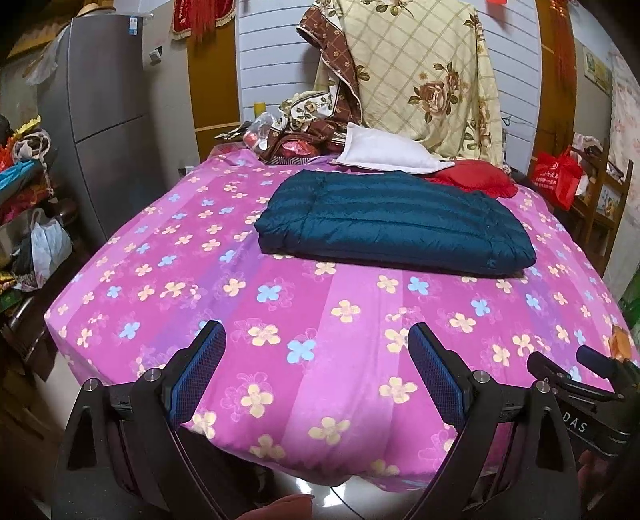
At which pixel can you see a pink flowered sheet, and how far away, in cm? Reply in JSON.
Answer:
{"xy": [280, 320], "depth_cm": 33.6}

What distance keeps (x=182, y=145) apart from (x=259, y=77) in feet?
2.336

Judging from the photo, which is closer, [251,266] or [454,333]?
[454,333]

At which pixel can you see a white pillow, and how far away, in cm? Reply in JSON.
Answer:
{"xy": [384, 154], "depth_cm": 81.0}

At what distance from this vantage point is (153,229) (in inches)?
21.88

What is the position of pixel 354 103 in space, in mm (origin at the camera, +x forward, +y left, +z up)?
(964, -174, 733)

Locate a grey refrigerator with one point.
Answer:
(108, 112)

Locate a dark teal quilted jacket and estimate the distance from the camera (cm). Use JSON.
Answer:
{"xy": [394, 224], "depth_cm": 39.4}

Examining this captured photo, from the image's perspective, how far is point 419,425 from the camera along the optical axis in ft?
0.696

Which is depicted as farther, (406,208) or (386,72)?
(386,72)

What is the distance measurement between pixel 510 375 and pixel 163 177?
6.913 feet

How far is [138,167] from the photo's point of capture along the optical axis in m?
1.084

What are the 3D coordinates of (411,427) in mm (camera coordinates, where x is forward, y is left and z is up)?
(212, -104, -181)

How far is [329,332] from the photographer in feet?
1.053

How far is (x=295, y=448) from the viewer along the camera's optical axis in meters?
0.201

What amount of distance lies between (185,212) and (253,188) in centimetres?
22.3

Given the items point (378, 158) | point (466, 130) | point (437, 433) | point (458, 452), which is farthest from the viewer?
point (466, 130)

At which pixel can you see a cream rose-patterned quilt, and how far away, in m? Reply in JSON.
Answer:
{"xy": [420, 76], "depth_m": 0.830}

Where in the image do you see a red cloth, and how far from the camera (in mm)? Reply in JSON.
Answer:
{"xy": [474, 180], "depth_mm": 687}

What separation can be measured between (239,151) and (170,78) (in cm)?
96.0

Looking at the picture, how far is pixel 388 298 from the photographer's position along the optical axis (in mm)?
366

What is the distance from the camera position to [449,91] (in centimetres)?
82.4

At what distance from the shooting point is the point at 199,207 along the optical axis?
2.073 feet
